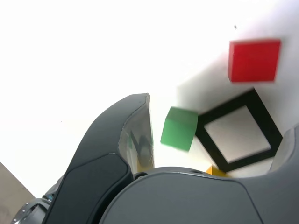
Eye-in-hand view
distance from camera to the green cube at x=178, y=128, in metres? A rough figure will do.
Estimated at 0.23 metres.
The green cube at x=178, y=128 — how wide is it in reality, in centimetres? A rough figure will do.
Somewhere near 4 centimetres.
